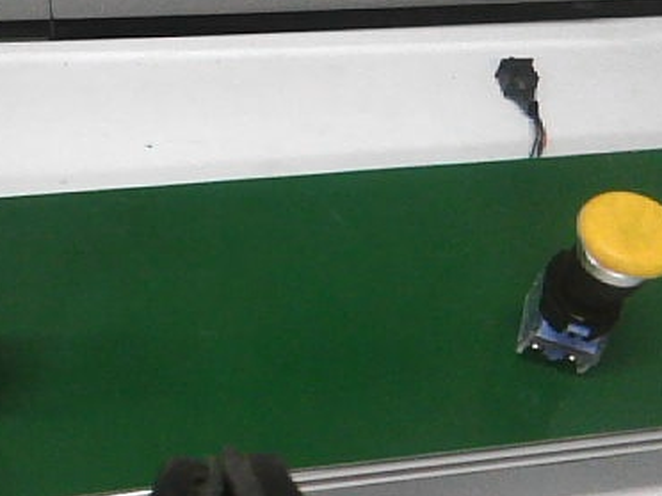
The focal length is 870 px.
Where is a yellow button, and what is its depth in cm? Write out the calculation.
Position in the image: (629, 230)
Edges: (623, 274), (639, 194)
Span in the image = √((639 − 623)² + (274 − 194)²) = 82 px
Physical span ≈ 3.0 cm
Depth = focal length × physical span / span in the image = 870 × 3.0 / 82 = 31.8 cm
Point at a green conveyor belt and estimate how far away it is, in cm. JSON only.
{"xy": [315, 319], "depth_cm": 37.2}
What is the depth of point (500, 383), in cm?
36.2
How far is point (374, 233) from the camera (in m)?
0.399
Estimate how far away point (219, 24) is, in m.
0.565
